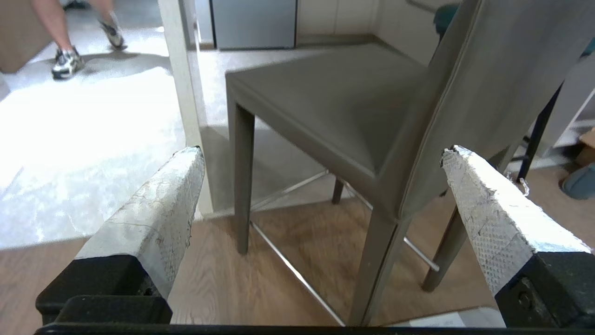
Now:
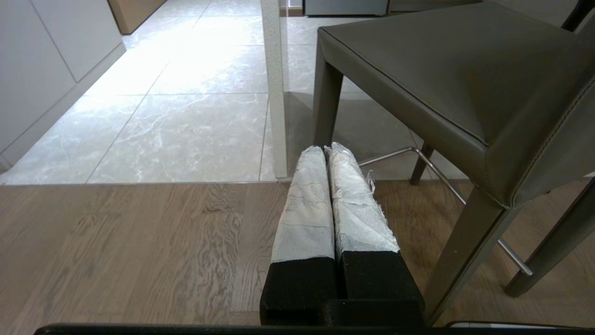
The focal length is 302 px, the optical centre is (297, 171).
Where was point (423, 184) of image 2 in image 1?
[344, 202]
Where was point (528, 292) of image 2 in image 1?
[439, 285]
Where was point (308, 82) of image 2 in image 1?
[226, 115]
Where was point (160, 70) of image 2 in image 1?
[57, 113]
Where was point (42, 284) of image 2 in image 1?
out of view
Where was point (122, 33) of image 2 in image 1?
[3, 72]
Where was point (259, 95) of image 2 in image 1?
[175, 132]
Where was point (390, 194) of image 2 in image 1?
[315, 216]
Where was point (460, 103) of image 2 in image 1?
[353, 136]
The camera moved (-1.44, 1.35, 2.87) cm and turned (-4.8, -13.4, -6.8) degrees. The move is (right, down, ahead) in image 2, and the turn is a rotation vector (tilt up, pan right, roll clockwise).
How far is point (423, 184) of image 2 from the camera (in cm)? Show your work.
Match in image 1: (344, 202)
Lens distortion: small
With the camera's turn undone = (344, 202) rotated by (4.8, 13.4, 6.8) degrees = (417, 188)
Disparity in x = 417 - 423 = -6 px, too small to triangulate
Depth ≈ 101.1 cm
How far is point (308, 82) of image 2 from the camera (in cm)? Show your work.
Match in image 1: (226, 115)
Lens distortion: small
With the camera's turn undone = (226, 115) rotated by (4.8, 13.4, 6.8) degrees = (306, 86)
Disparity in y = 86 - 82 = 4 px, too small to triangulate
Depth ≈ 150.0 cm
